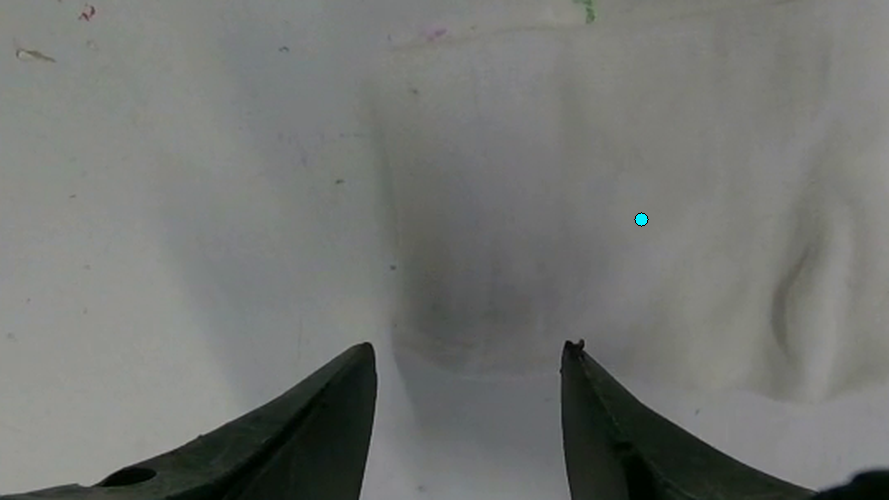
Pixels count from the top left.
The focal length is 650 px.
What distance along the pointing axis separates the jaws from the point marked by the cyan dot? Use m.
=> 0.028 meters forward.
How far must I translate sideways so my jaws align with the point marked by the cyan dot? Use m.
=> Looks like 0.041 meters right.
